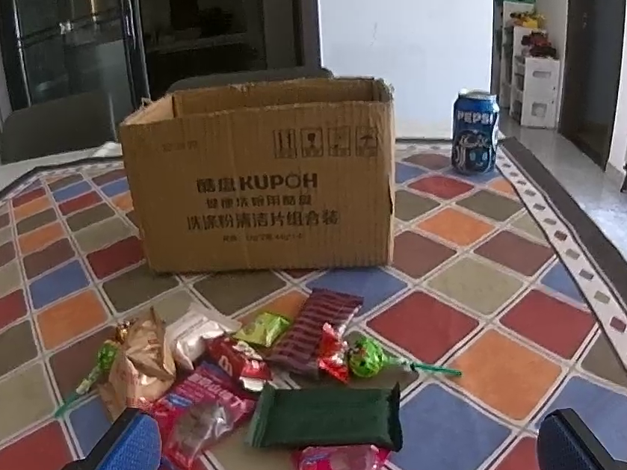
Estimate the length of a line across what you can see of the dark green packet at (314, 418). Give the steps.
True size ≈ 8.8 cm
Endpoints: (252, 418), (398, 418)
Size in the image = 398 - 252 = 146 px
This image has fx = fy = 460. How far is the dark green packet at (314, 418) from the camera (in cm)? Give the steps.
Depth = focal length * true size / size in the image = 460 * 8.8 / 146 = 27.7 cm
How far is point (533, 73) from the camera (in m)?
3.219
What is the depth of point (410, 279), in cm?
40.2
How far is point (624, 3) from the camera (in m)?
2.145
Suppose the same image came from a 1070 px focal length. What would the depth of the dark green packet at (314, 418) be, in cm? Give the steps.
Depth = focal length * true size / size in the image = 1070 * 8.8 / 146 = 64.5 cm
